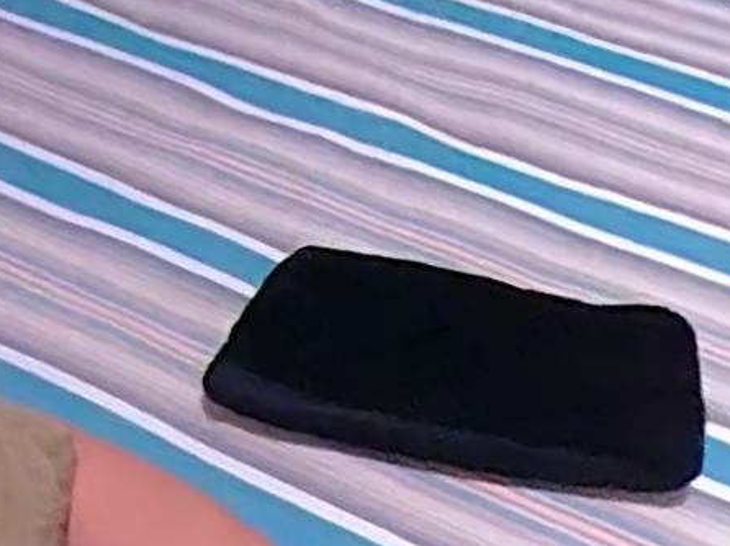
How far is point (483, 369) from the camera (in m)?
0.682
